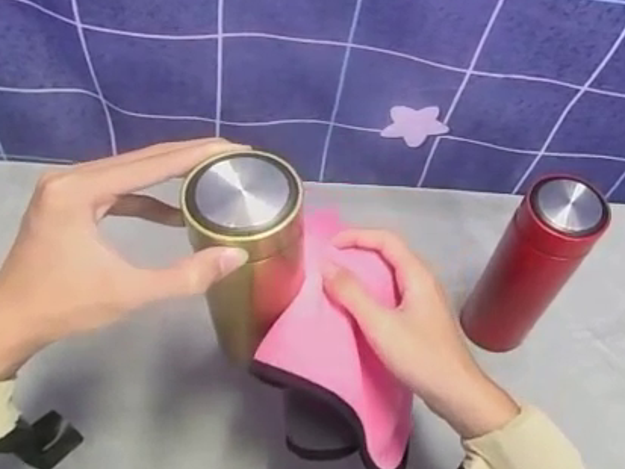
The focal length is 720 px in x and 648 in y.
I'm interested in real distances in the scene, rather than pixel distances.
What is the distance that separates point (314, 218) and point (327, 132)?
0.176m

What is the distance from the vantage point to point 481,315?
638 mm

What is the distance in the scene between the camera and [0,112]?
69.3cm

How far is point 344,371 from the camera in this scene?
0.478 meters

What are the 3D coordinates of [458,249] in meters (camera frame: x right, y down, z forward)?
(0.147, 0.018, 0.723)

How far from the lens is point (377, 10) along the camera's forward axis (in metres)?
0.541

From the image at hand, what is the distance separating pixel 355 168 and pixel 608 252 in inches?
11.06

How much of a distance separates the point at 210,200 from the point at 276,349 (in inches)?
5.34

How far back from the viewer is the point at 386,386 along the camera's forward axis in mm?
516

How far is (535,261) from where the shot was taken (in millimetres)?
539

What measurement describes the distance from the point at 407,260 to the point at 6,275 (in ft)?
0.794

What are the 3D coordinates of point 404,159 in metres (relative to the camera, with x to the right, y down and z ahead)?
(0.092, -0.083, 0.719)

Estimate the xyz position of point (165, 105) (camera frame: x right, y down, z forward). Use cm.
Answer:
(-12.7, -12.6, 64.7)

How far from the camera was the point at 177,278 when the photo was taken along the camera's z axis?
371 mm

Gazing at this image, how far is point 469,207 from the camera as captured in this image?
743 millimetres

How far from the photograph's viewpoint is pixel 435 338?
1.500 feet

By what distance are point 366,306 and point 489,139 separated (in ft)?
0.949

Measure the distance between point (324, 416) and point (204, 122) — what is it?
31.2cm
